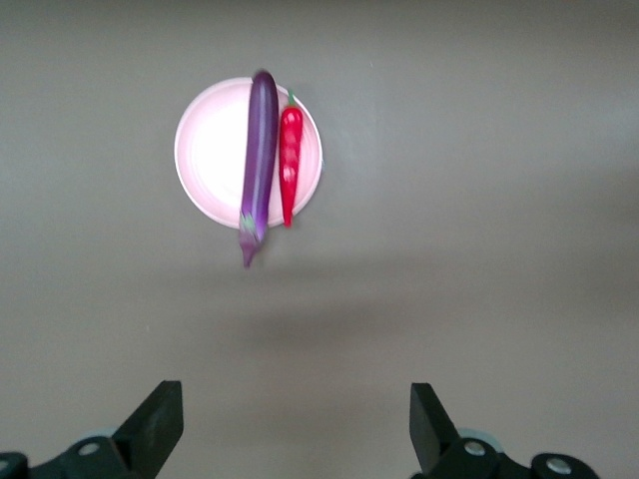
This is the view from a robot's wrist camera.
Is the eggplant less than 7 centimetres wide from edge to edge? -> yes
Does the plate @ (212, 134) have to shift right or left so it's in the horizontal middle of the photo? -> right
